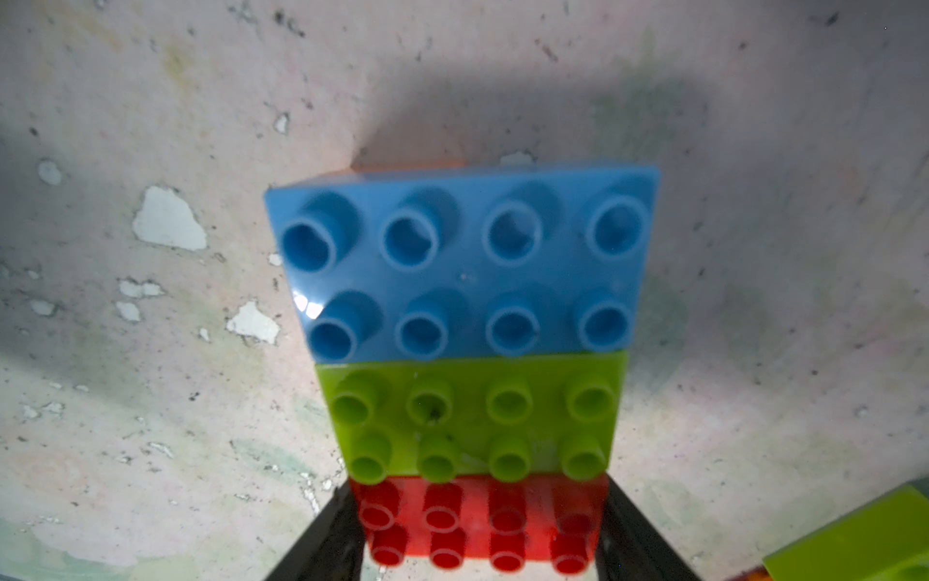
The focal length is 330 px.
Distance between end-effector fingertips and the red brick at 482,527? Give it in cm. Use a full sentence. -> The distance separating the red brick at 482,527 from the fingertips is 1.4 cm.
